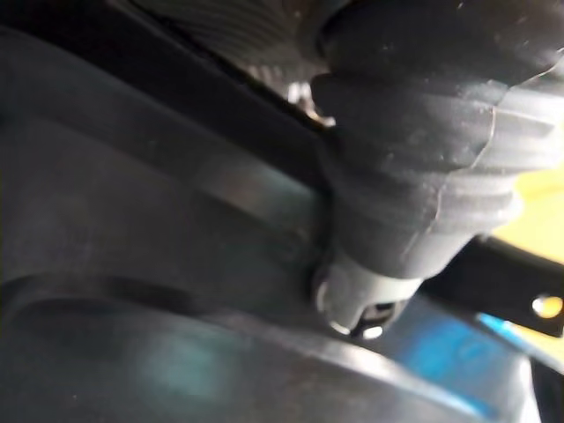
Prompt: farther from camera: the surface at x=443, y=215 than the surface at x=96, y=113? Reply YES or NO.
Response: NO

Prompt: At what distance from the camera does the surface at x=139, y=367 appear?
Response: 0.112 m

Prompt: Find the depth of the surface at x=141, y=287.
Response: 0.115 m

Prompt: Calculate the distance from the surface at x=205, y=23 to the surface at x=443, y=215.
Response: 0.105 m

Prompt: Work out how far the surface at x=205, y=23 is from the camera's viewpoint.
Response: 0.099 m

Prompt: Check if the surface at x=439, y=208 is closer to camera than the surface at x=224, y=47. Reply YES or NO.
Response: YES

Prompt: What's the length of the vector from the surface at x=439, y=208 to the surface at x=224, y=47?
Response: 0.098 m

